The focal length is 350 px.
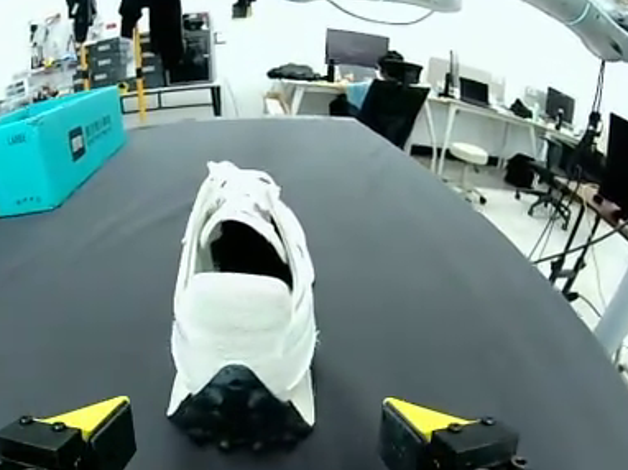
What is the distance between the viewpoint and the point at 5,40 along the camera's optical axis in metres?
2.076

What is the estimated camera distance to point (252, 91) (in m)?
3.043

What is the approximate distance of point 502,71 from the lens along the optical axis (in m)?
3.258

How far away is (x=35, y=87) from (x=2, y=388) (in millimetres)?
3723

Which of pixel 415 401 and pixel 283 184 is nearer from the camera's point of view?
pixel 415 401

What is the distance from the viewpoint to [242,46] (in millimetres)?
2823

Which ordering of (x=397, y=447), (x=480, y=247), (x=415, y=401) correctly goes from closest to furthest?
1. (x=397, y=447)
2. (x=415, y=401)
3. (x=480, y=247)

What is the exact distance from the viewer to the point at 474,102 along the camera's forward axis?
300.9cm

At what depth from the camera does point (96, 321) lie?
250 millimetres

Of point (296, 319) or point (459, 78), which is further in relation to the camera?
point (459, 78)

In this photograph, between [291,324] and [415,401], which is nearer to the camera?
[291,324]

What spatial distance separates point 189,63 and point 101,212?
2494 mm

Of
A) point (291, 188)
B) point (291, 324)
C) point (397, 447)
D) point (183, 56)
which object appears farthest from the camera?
point (183, 56)

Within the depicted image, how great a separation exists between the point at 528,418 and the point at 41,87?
3.888m

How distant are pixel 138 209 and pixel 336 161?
0.382 meters

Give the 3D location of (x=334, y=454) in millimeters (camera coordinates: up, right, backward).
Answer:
(-131, 17, -180)

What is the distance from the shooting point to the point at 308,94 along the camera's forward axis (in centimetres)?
297.6

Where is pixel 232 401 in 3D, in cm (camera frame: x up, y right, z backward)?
(-7.7, -3.6, -14.4)

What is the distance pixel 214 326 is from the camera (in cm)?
13.6

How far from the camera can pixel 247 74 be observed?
2.961m

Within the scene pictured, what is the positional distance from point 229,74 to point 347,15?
1267mm

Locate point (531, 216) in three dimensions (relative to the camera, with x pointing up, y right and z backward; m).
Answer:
(0.222, 1.980, -2.695)

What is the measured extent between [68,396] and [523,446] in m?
0.334
